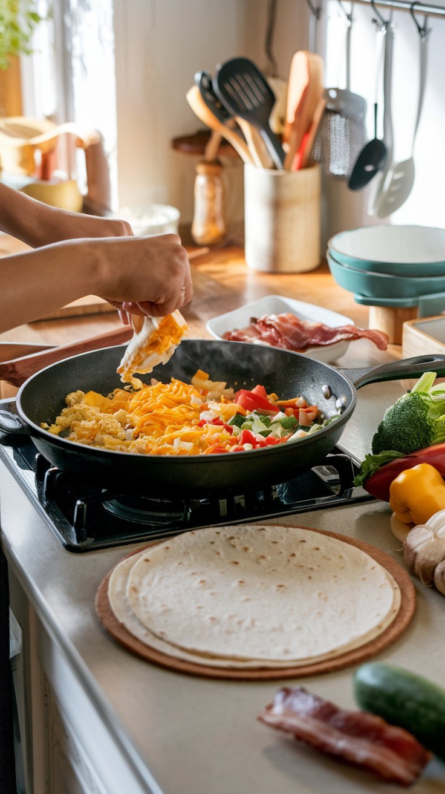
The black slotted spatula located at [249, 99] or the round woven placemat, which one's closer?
round woven placemat
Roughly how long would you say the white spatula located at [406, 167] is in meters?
0.30
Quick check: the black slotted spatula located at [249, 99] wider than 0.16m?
No
